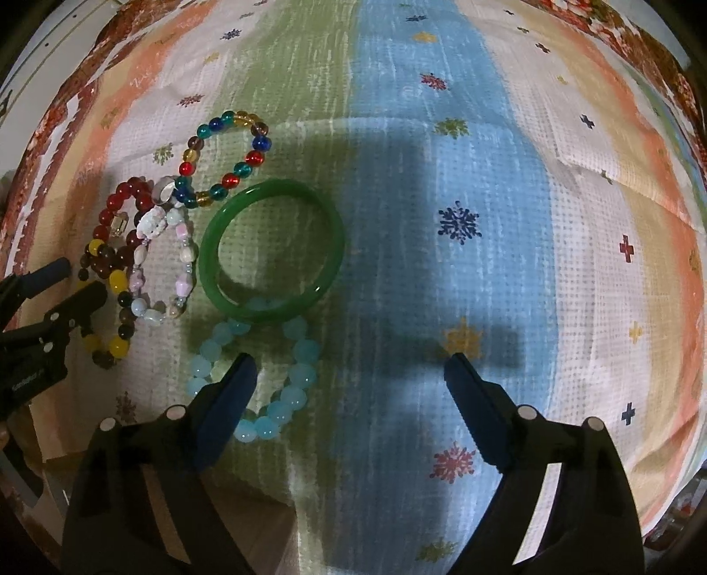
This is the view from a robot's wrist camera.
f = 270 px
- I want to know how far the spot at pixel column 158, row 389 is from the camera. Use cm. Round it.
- 12 centimetres.
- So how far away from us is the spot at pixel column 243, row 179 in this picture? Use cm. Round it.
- 14 centimetres.
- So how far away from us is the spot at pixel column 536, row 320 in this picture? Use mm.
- 115 millimetres.
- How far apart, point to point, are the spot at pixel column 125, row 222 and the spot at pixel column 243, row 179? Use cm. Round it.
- 10 centimetres.
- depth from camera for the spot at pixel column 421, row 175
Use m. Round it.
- 0.13 metres.
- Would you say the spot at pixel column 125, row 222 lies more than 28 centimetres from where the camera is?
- No.
